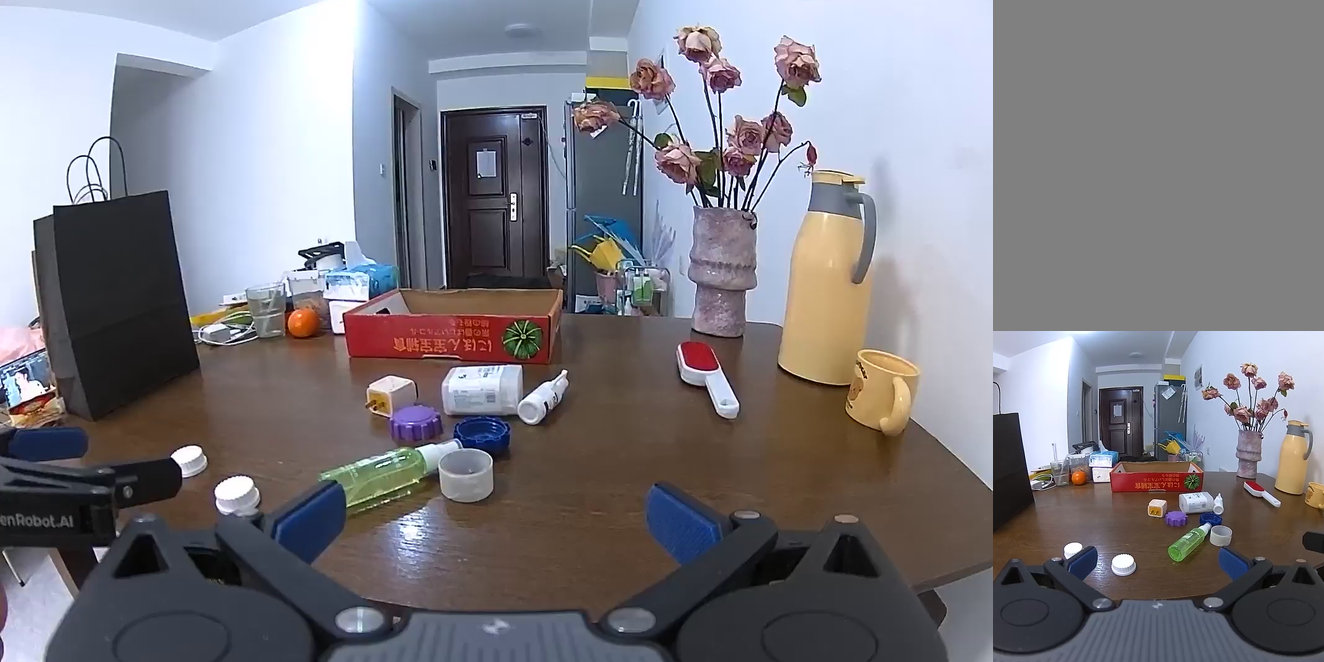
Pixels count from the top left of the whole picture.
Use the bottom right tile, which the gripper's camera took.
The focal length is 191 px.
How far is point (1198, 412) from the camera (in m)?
2.49
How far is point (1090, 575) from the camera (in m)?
0.28
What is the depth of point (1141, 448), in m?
5.01
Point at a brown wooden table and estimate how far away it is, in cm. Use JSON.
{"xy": [1032, 522], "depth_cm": 44.5}
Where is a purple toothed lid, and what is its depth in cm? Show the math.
Location: (1176, 519)
Edge pixels: (1164, 519), (1187, 519)
Size in pixels = 1187 − 1164 = 23 px
Physical size ≈ 5.4 cm
Depth = focal length × physical size / size in pixels = 191 × 5.4 / 23 = 44.8 cm
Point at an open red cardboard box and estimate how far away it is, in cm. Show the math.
Location: (1157, 482)
Edge pixels: (1109, 477), (1203, 477)
Size in pixels = 1203 − 1109 = 94 px
Physical size ≈ 32.8 cm
Depth = focal length × physical size / size in pixels = 191 × 32.8 / 94 = 66.6 cm
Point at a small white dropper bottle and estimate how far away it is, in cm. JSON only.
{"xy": [1219, 504], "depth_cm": 50.2}
